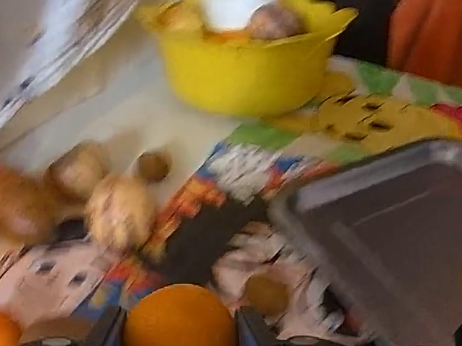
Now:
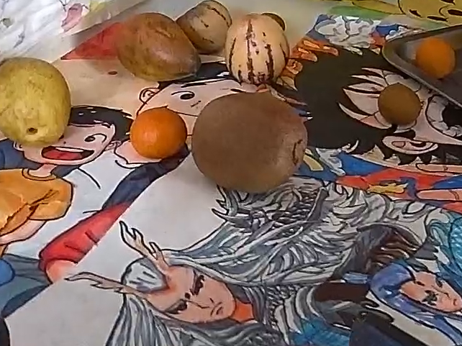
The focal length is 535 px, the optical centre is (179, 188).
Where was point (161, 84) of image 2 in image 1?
[24, 248]
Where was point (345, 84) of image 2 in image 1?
[218, 253]
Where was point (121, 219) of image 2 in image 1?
out of view
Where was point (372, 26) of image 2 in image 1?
[271, 160]
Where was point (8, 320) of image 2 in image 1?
out of view
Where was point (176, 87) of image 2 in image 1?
[38, 252]
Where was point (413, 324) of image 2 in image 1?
out of view
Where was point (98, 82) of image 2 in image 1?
out of view
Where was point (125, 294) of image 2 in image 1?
out of view
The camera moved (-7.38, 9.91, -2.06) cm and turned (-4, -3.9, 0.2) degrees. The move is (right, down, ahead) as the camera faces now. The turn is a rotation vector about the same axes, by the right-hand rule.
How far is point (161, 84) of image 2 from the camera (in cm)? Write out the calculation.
Same point in image 1: (24, 248)
Lens distortion: too large to triangulate
Estimated depth ≈ 41.2 cm
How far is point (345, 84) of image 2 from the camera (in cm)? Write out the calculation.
Same point in image 1: (218, 253)
Lens distortion: too large to triangulate
Estimated depth ≈ 38.8 cm
